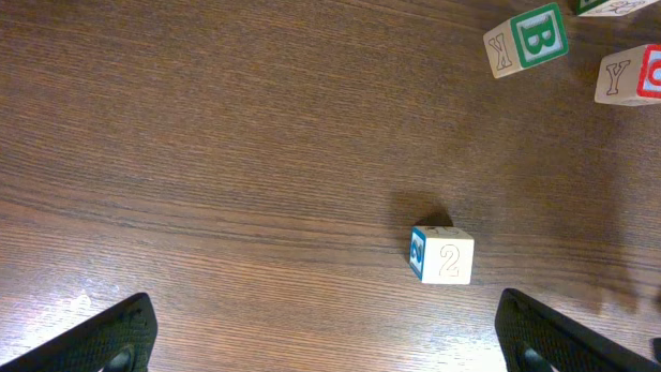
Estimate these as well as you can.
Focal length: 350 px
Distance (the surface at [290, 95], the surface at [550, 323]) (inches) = 7.5
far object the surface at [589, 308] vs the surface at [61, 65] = surface at [589, 308]
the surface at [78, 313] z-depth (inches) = 9.2
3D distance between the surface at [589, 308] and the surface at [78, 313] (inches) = 14.3
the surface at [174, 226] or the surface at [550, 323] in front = surface at [550, 323]
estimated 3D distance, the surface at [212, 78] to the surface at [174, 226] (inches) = 4.0
